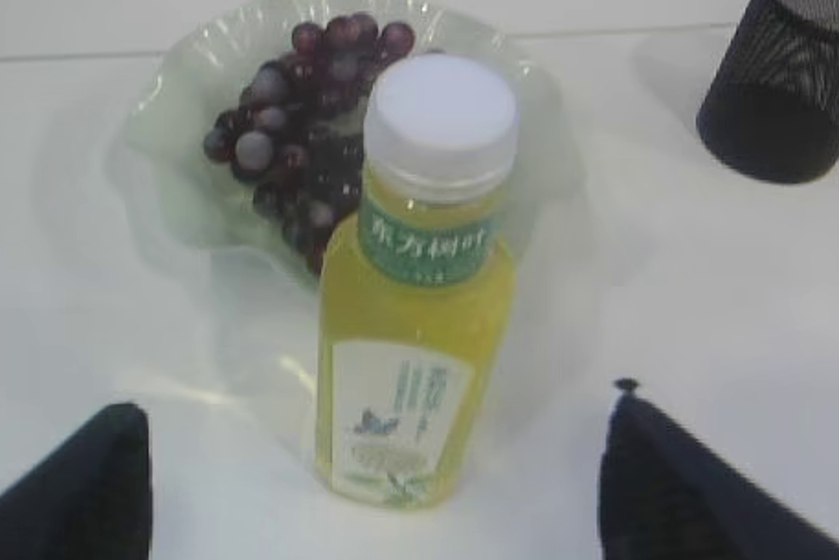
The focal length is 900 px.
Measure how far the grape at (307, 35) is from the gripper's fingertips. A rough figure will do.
Approximately 36 cm
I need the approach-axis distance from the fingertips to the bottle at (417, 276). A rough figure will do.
Approximately 14 cm
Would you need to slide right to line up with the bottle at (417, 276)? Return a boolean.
True
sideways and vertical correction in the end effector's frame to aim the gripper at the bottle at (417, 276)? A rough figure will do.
Right 1 cm, then down 3 cm
